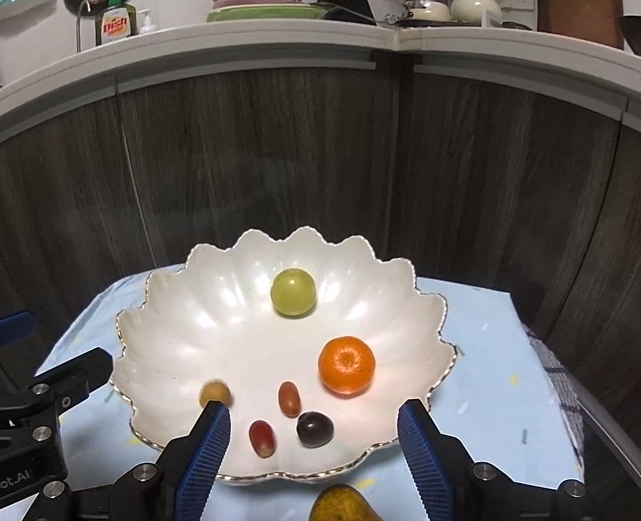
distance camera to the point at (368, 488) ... 7.6 in
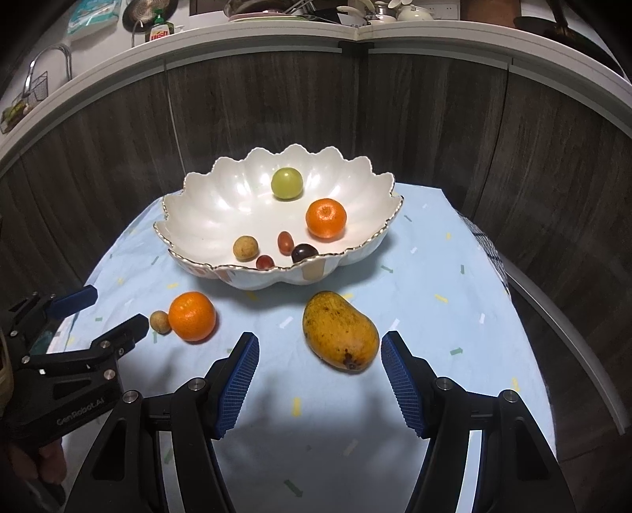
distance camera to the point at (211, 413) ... 2.5 in
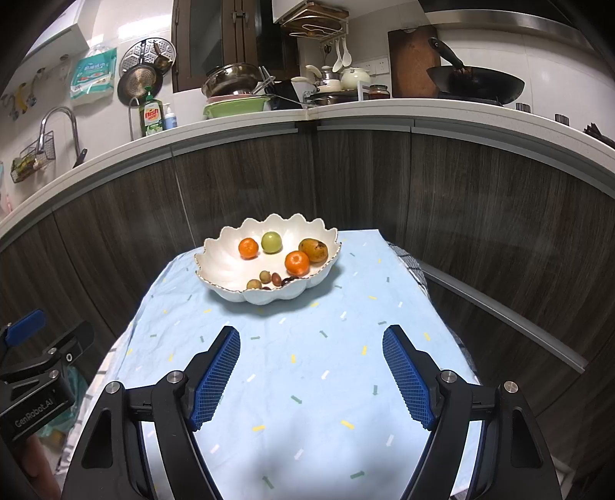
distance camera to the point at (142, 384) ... 9.7 in
